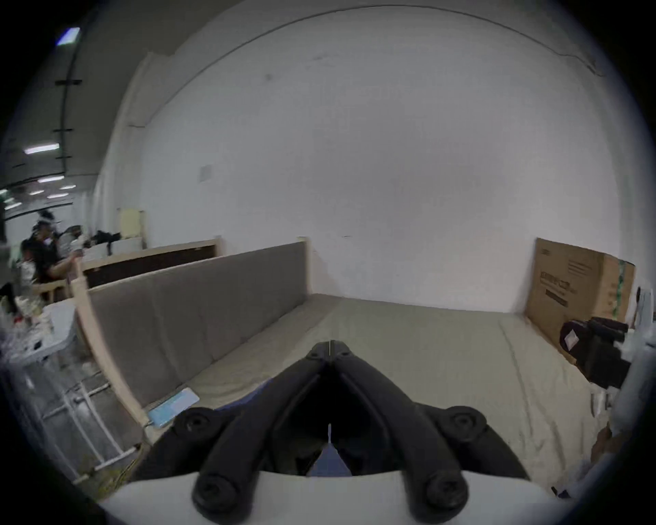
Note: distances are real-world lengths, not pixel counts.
(1) Estimate the distance that separates point (186, 134) and point (227, 252).
Solution: Roughly 5ft.
(2) What is the direct line distance between point (354, 281) and point (222, 253)?
Solution: Roughly 4ft.
(3) Estimate how far from the lens point (186, 199) is.
Solution: Roughly 5ft.
(4) Distance from camera to point (186, 134): does it exceed 9ft?
Solution: Nope.
(5) please estimate depth for point (231, 140)
Solution: Roughly 4ft.
